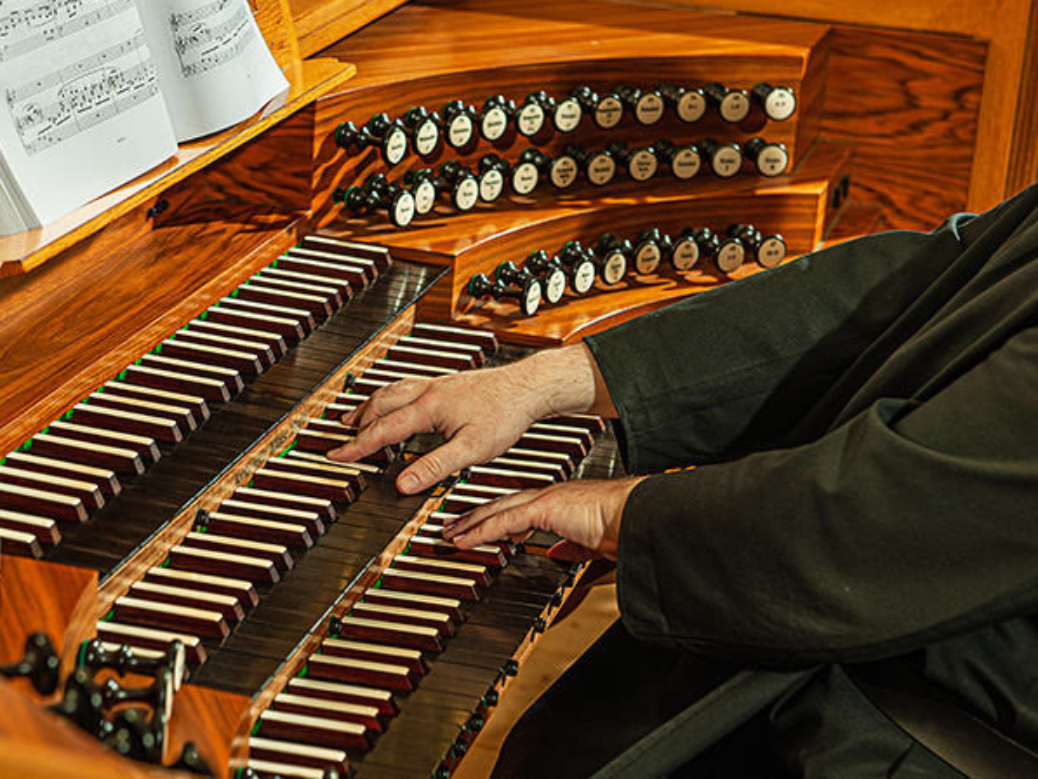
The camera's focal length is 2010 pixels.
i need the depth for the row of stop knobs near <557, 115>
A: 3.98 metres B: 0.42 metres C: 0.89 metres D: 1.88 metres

D

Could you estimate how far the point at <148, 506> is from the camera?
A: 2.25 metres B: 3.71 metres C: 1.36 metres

C

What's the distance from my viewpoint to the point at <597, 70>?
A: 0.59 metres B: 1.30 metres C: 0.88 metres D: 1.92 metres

D

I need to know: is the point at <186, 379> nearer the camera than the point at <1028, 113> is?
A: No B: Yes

B

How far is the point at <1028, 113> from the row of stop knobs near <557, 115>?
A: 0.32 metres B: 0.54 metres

B

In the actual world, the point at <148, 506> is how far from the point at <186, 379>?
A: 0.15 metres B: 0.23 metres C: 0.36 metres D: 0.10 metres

A

